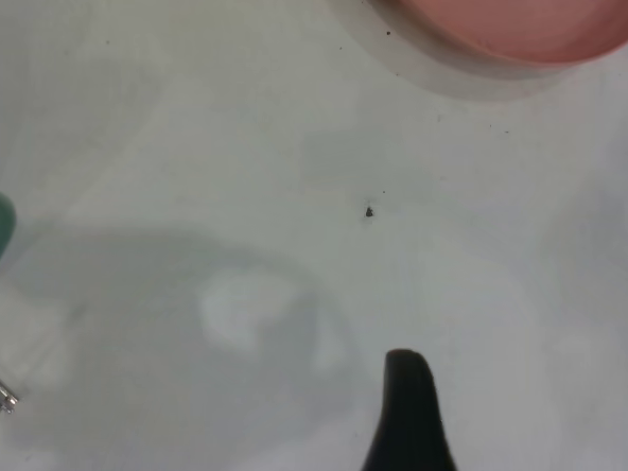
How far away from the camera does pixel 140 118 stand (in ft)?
0.96

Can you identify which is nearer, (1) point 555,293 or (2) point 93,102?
(2) point 93,102

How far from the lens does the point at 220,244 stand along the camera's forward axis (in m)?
0.30

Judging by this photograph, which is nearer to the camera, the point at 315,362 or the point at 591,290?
the point at 315,362

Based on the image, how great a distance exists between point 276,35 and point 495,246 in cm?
15.5

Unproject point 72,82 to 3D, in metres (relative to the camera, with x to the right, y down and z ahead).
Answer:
(-0.105, -0.066, 0.285)

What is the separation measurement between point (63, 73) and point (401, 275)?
0.18m

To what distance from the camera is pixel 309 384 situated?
30.8 cm

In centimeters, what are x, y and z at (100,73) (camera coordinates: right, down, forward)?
(-9.4, -7.1, 28.9)

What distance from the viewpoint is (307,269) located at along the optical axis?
0.31m

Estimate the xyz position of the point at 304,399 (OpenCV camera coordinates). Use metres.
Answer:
(-0.004, 0.078, 0.307)

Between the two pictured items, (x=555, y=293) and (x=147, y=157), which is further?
(x=555, y=293)

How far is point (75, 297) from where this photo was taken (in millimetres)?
280

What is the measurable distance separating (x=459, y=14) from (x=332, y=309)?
0.543 feet

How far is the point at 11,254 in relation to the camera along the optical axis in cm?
27.4

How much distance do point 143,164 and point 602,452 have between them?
0.28m

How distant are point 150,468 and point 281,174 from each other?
146 mm

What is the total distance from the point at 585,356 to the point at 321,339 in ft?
0.49

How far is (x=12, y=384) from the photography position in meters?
0.27

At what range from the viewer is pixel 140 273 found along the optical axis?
28.9cm

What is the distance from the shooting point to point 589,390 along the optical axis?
0.35m
